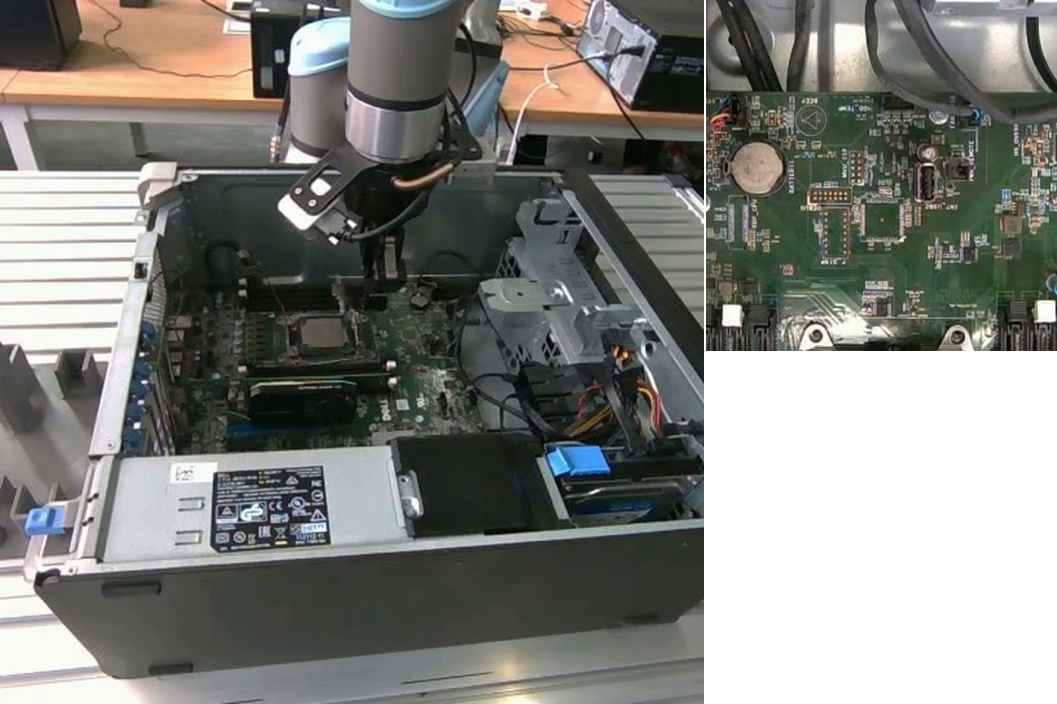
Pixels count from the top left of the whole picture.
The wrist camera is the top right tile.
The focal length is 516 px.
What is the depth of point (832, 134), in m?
0.204
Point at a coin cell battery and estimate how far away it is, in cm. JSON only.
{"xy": [759, 165], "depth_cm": 19.8}
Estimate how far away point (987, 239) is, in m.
0.203
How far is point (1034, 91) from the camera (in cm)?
21.7
